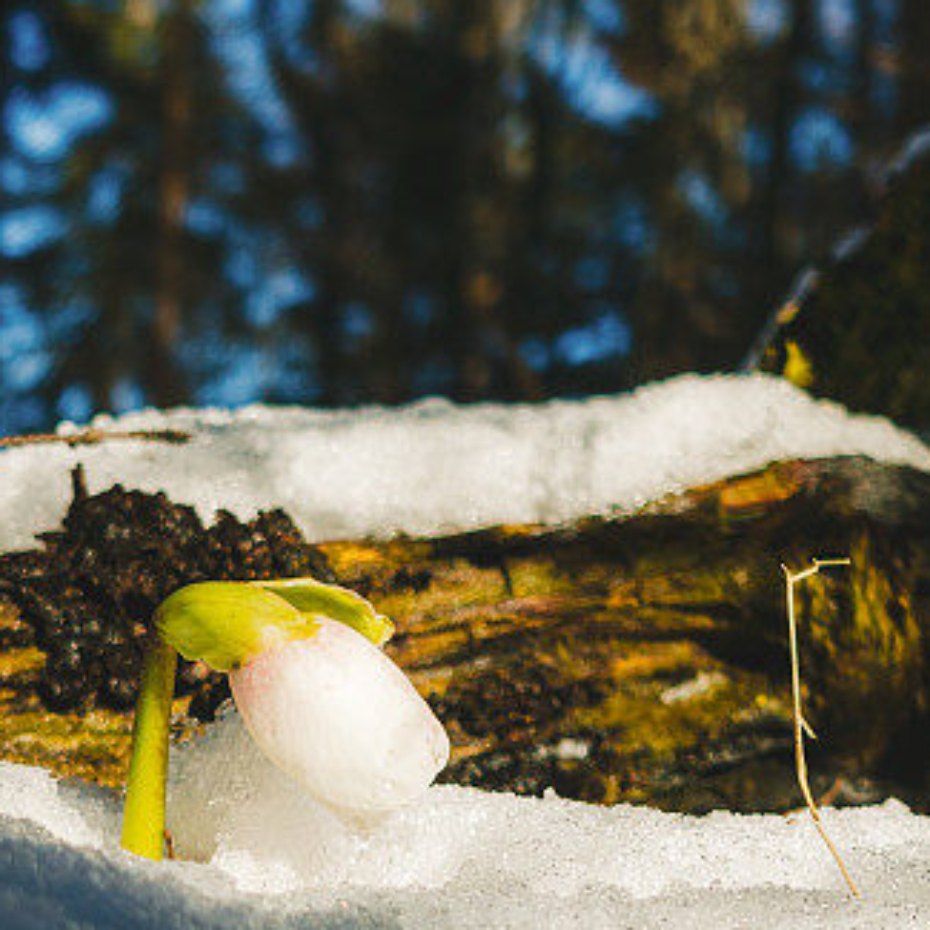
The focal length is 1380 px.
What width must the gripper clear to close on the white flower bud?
About 26mm, judging by the image.
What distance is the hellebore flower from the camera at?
Maybe 236mm.
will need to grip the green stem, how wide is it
My estimate is 7mm.
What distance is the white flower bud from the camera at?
Approximately 234mm.
